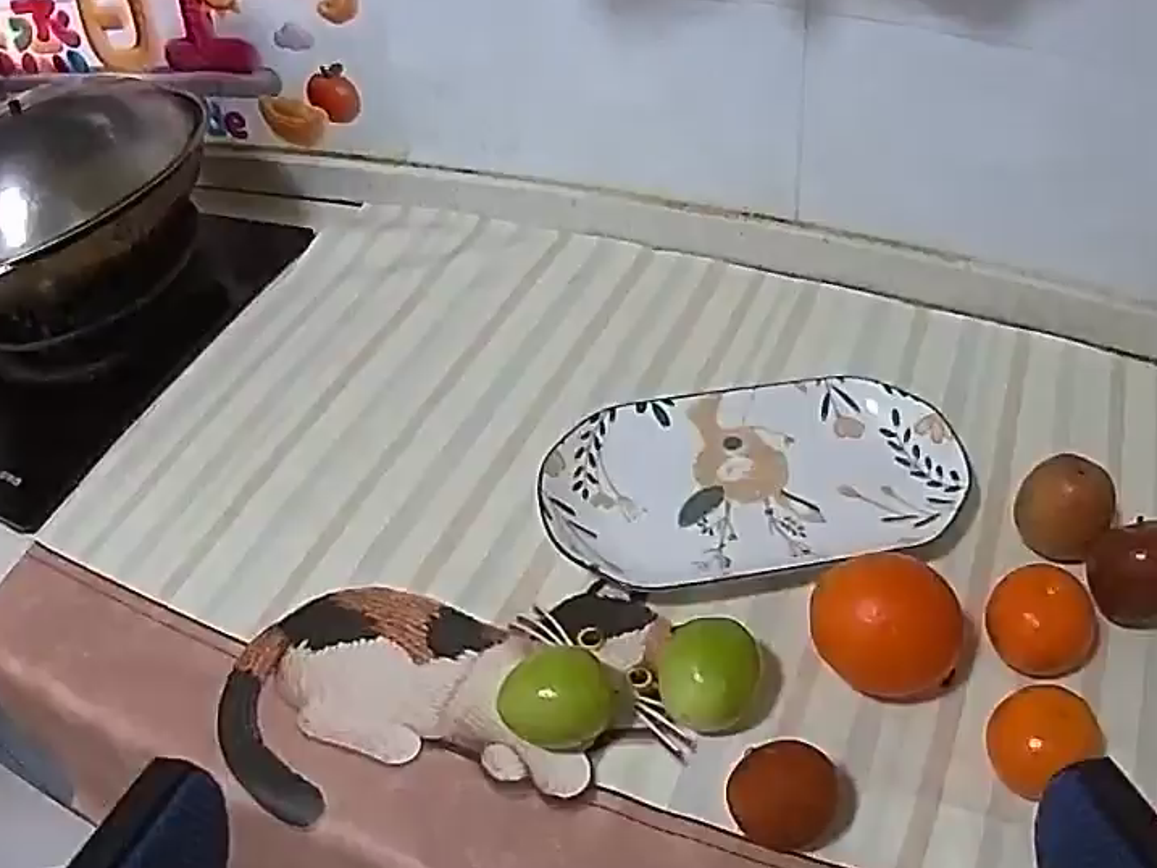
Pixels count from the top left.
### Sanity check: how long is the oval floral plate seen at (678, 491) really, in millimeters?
284 mm.

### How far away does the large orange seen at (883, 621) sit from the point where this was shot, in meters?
0.507 m.

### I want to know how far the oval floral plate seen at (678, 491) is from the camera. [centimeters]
65.0 cm.

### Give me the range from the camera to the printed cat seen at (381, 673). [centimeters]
56.9 cm.

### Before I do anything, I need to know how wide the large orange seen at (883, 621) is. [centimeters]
8.4 cm.

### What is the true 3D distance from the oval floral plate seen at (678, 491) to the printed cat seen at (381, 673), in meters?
0.225 m.

